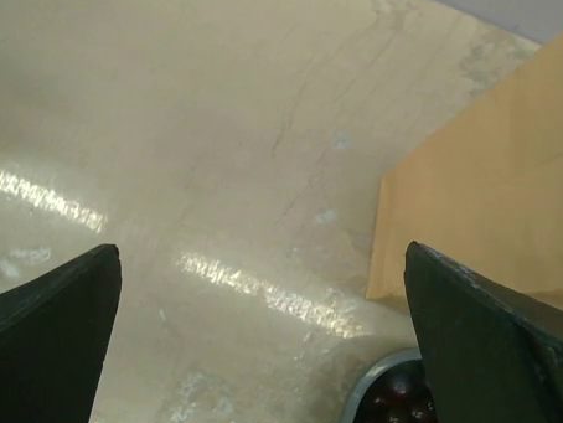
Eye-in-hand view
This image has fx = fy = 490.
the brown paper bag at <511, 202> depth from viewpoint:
23.1 centimetres
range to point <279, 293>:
41.4 centimetres
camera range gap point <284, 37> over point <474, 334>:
35.6 centimetres
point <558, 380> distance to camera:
7.3 centimetres
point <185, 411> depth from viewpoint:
38.9 centimetres
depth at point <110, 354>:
38.9 centimetres
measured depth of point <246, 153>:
43.2 centimetres
